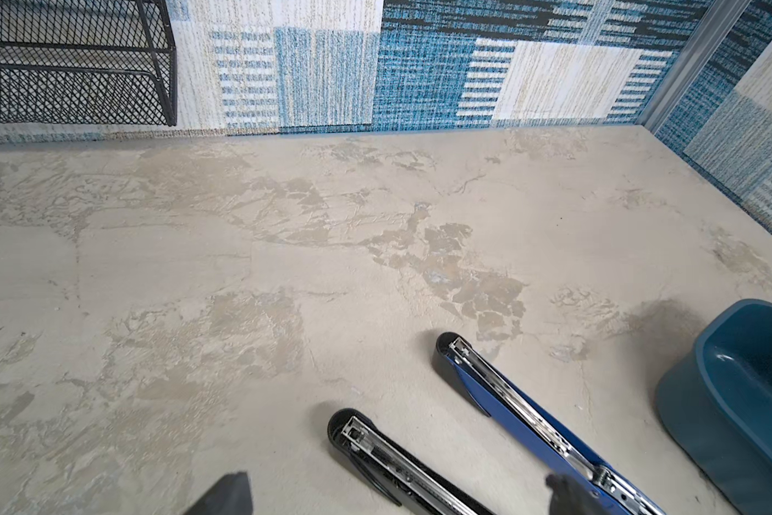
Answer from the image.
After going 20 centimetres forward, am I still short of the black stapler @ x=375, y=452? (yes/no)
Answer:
no
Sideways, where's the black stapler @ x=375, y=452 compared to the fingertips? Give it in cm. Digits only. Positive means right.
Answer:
-1.2
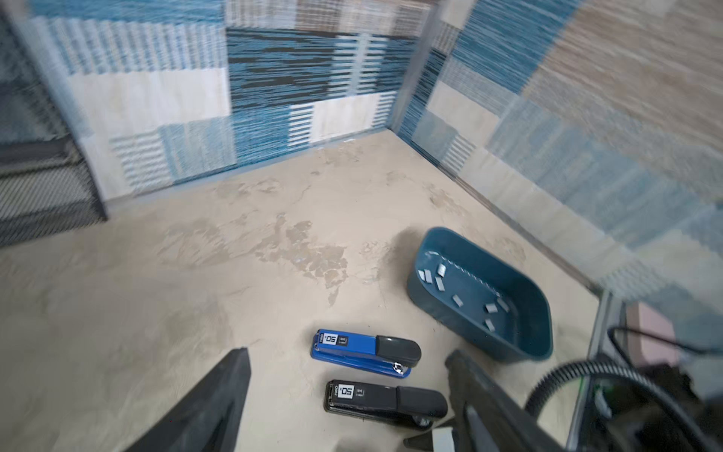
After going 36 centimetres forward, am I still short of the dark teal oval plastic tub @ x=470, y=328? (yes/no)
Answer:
no
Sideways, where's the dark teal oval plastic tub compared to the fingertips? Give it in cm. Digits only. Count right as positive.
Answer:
+20.0
